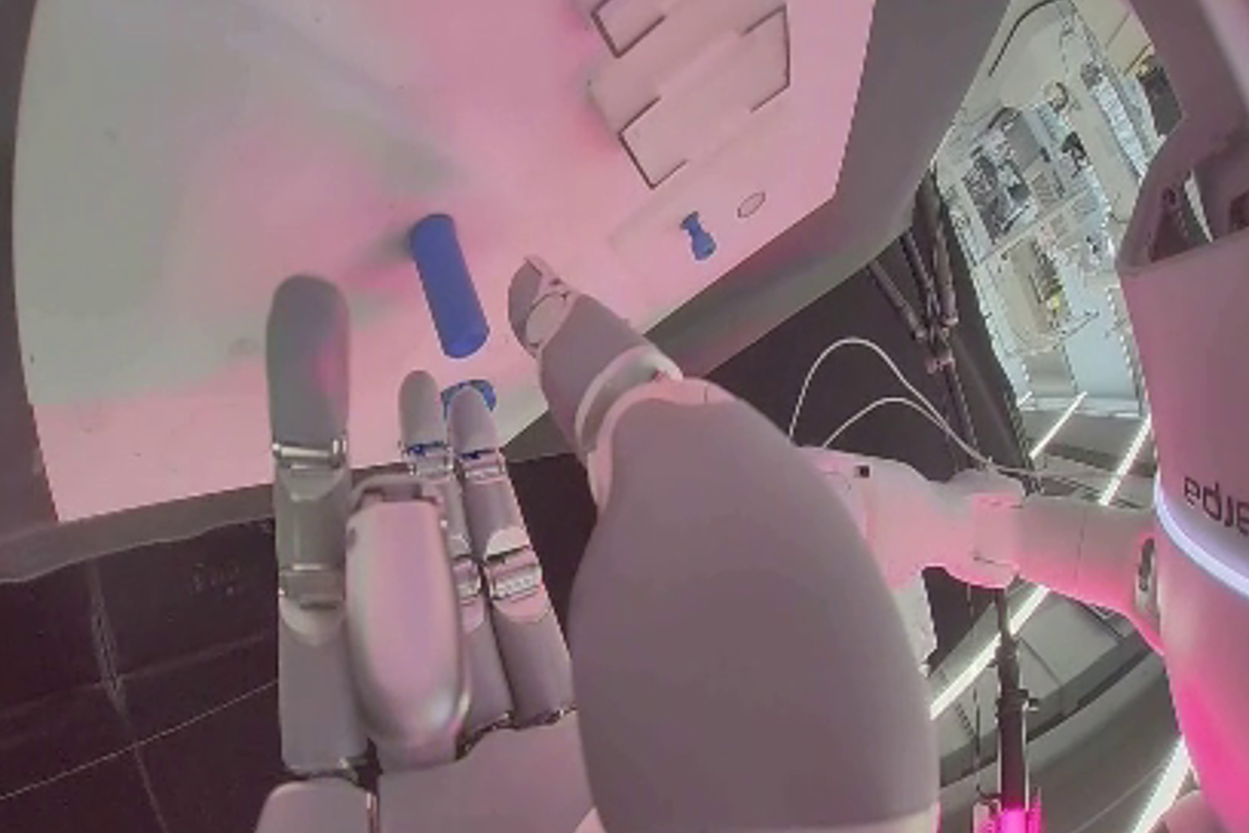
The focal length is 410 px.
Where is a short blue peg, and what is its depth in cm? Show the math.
Pixel: (448, 286)
Edge pixels: (425, 219), (469, 353)
Span in the image = √((469 − 425)² + (353 − 219)²) = 141 px
Physical span ≈ 4.5 cm
Distance = focal length × physical span ÷ span in the image = 410 × 4.5 ÷ 141 = 13.1 cm
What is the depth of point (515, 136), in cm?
12.2
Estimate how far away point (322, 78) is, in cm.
7.1
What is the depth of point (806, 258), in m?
0.411
